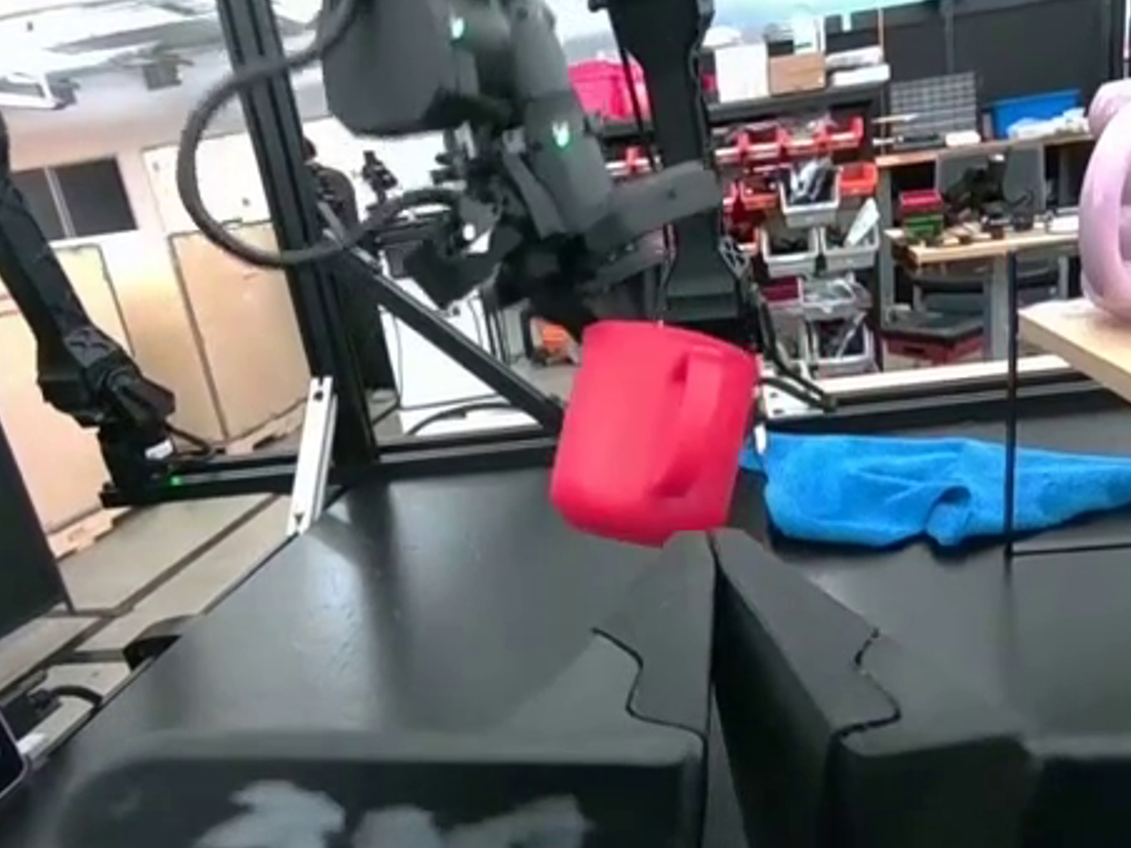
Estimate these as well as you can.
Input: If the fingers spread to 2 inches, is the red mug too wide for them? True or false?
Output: true
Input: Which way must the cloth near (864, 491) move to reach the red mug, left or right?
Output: left
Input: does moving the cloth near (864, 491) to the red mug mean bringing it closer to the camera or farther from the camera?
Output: closer
